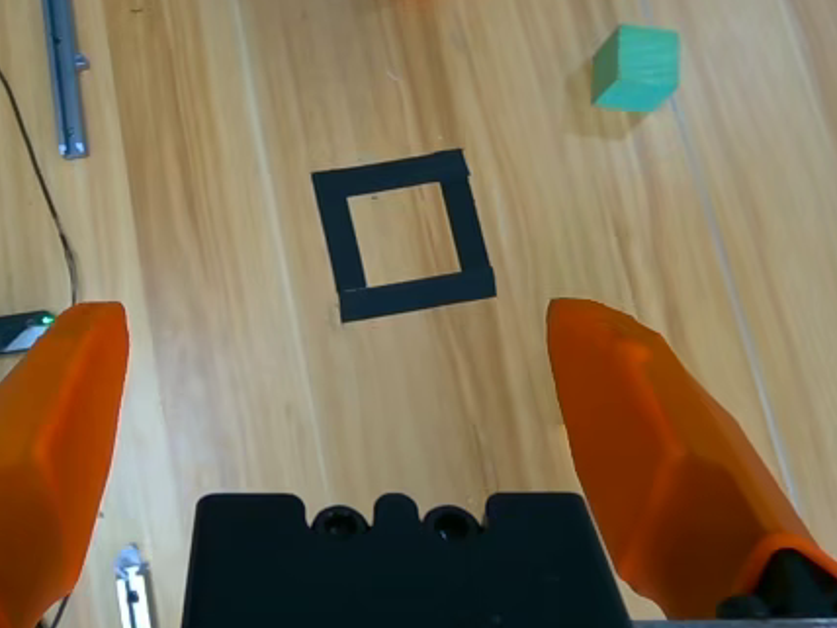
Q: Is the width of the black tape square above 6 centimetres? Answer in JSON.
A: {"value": true}
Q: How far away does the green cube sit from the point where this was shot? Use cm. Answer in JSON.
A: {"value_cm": 49}
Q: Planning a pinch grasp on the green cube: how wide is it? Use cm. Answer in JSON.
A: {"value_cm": 5}
